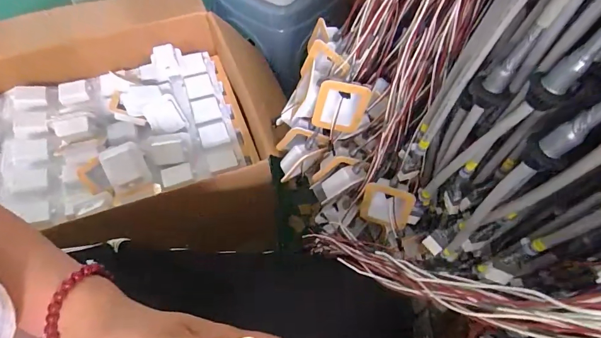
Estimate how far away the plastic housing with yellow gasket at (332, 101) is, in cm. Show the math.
Edge pixels: (317, 94), (367, 107)
True span: about 6.9 cm
Span in the image = sqrt((367 - 317)^2 + (107 - 94)^2) = 52 px
Focal length: about 360 px
Distance from the camera = focal length * true span / span in the image = 360 * 6.9 / 52 = 47.8 cm
